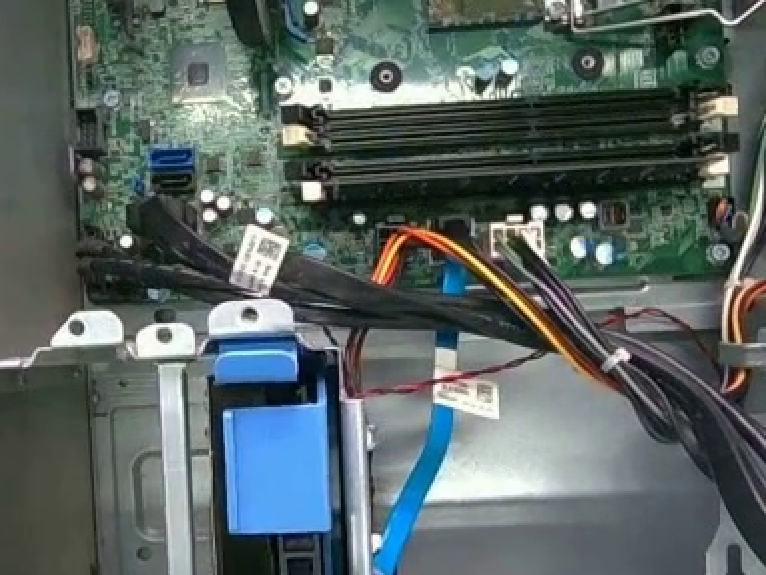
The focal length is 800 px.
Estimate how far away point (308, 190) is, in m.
0.28
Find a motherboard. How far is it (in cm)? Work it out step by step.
Location: (326, 56)
Opposite edges: (74, 73), (725, 73)
Size in pixels = 725 - 74 = 651 px
True size ≈ 24.5 cm
Distance = focal length × true size / size in pixels = 800 × 24.5 / 651 = 30.1 cm
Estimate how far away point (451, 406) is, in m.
0.25
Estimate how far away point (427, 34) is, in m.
0.30
